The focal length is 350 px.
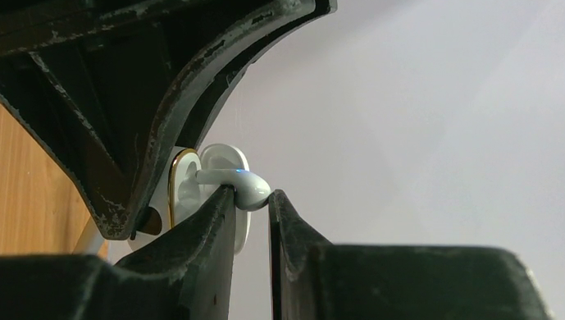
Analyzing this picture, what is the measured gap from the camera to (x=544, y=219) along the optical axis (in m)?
0.599

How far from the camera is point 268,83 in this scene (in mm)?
647

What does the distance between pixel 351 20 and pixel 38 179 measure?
0.570 meters

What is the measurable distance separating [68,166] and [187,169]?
0.042 m

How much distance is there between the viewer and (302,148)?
2.090ft

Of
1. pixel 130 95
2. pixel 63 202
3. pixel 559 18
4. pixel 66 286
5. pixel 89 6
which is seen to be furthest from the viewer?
pixel 559 18

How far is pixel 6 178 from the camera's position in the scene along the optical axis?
0.423m

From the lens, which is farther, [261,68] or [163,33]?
[261,68]

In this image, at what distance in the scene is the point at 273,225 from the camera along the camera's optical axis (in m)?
0.101

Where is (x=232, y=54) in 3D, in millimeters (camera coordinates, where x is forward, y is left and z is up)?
(89, 13, 27)

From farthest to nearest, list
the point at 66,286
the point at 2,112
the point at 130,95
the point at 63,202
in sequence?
the point at 63,202, the point at 2,112, the point at 130,95, the point at 66,286

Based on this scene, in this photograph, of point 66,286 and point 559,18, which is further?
point 559,18

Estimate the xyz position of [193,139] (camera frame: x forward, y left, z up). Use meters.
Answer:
(0.144, 0.037, 0.009)

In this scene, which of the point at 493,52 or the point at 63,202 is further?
the point at 493,52

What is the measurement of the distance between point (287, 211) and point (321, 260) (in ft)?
0.245

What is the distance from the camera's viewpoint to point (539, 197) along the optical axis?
0.601 meters

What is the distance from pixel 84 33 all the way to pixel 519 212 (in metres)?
0.692

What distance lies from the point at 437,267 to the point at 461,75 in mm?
675

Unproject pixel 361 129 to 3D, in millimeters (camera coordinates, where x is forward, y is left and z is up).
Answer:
(630, -139, 55)

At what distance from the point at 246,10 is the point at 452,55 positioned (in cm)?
63.9

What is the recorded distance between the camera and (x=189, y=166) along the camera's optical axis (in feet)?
0.450

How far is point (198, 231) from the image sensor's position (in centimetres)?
9.4

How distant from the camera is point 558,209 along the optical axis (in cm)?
59.8
